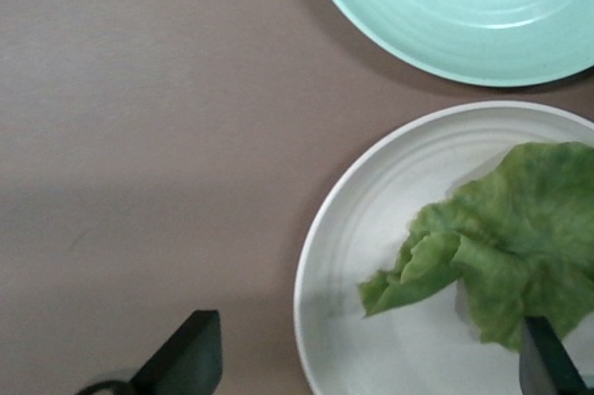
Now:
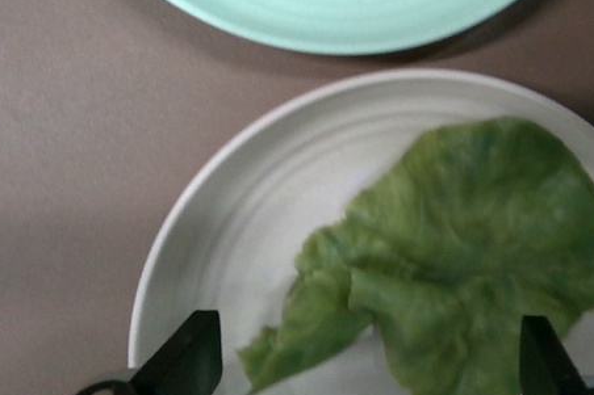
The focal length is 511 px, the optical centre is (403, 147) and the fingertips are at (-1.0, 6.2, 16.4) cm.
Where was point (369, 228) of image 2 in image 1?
[468, 209]
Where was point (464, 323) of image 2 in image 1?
[525, 287]
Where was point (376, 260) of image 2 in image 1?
[468, 232]
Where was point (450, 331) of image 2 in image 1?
[516, 290]
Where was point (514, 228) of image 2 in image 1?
[569, 224]
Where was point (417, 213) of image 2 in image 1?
[507, 202]
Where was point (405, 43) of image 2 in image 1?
[519, 84]
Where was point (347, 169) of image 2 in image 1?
[456, 164]
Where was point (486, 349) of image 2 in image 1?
[538, 308]
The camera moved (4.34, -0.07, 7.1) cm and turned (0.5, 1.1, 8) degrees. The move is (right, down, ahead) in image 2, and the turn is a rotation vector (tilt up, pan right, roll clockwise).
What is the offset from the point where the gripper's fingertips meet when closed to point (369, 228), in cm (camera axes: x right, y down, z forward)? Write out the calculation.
Match in image 1: (468, 209)
Lens distortion: small
With the camera's turn undone = (468, 209) rotated by (-0.5, -1.1, -8) degrees = (466, 204)
Parallax in x = 466 - 369 = 97 px
Pixels from centre = 466 - 403 = 63 px
Depth = (focal length * move right - pixels from centre * move ahead) / parallax = (511 * 4.34 - 63 * 7.1) / 97 = (2217.74 - 447.3) / 97 = 1770.44 / 97 = 18.3 cm
Right of the camera = (x - centre x) * depth / focal length = (369 - 403) * 18.3 / 511 = -1.2 cm
Down from the camera = (y - centre y) * depth / focal length = (228 - 147) * 18.3 / 511 = 2.9 cm
From the fingertips = (right, down, depth) - fingertips = (-1.2, 2.9, 18.3) - (-1.0, 6.2, 16.4) = (-0.2, -3.3, 1.9) cm
Between the fingers? no
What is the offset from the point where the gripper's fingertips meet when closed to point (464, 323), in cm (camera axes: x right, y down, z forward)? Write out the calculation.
Match in image 1: (525, 287)
Lens distortion: small
With the camera's turn undone = (525, 287) rotated by (-0.5, -1.1, -8) degrees = (533, 273)
Parallax in x = 533 - 464 = 69 px
Pixels from centre = 533 - 403 = 130 px
Depth = (focal length * move right - pixels from centre * move ahead) / parallax = (511 * 4.34 - 130 * 7.1) / 69 = (2217.74 - 923) / 69 = 1294.74 / 69 = 18.8 cm
Right of the camera = (x - centre x) * depth / focal length = (464 - 403) * 18.8 / 511 = 2.2 cm
Down from the camera = (y - centre y) * depth / focal length = (323 - 147) * 18.8 / 511 = 6.5 cm
From the fingertips = (right, down, depth) - fingertips = (2.2, 6.5, 18.8) - (-1.0, 6.2, 16.4) = (3.2, 0.3, 2.4) cm
Between the fingers? no
